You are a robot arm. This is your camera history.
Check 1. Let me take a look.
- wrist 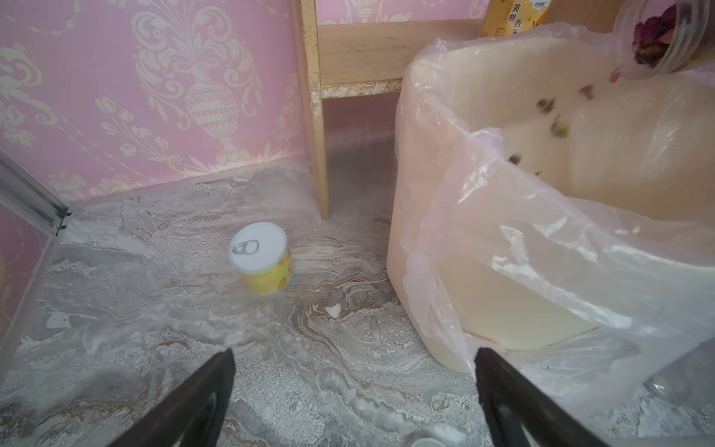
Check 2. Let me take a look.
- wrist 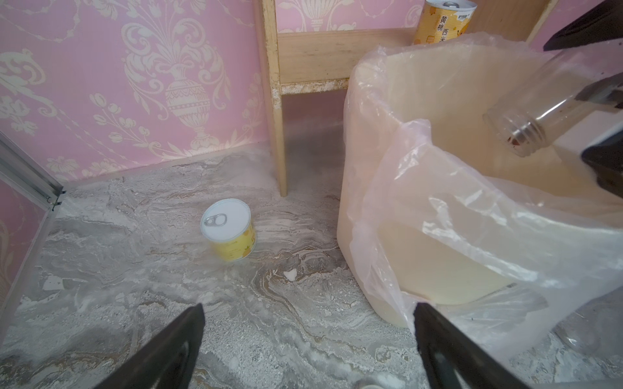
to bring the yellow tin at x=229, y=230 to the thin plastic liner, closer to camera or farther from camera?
closer
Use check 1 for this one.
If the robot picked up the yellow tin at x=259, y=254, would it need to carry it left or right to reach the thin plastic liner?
right
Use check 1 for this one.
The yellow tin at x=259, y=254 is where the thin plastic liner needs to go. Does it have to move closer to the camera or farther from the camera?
farther
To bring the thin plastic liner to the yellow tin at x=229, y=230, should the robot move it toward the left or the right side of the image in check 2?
left
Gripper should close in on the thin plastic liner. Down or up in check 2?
up
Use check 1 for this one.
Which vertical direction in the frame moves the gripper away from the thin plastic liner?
down
